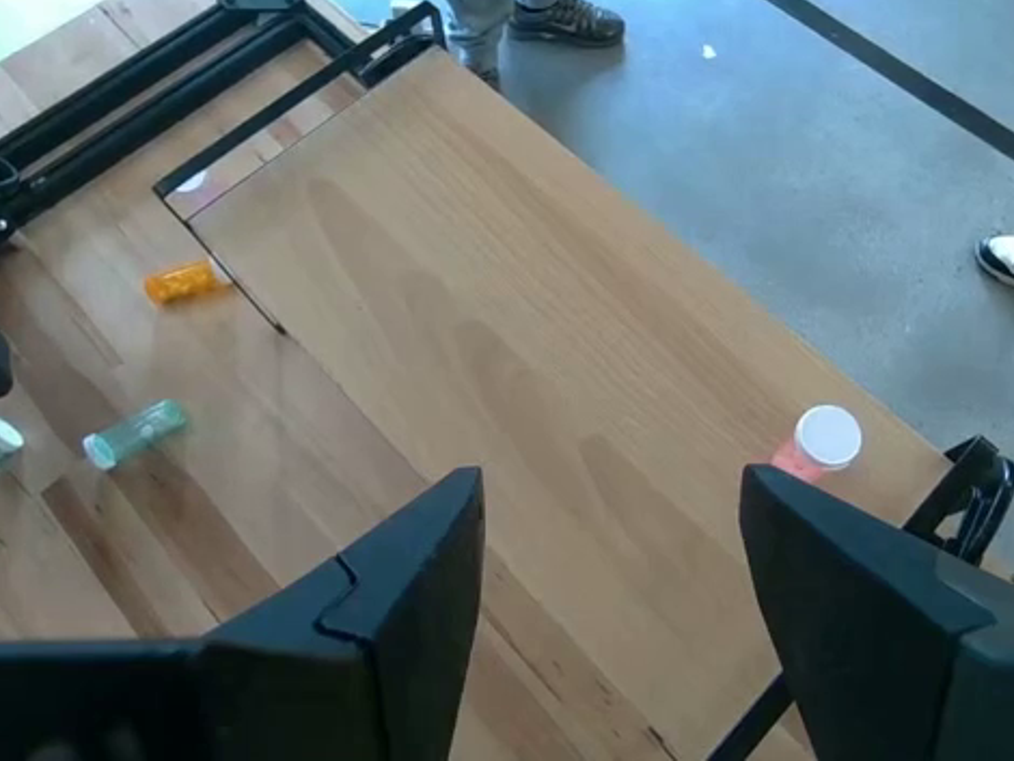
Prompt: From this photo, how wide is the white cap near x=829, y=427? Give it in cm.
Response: 2.6 centimeters

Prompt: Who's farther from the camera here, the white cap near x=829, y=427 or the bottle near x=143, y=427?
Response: the bottle

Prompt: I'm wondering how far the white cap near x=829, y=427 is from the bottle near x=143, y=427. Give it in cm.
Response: 46.6 centimeters

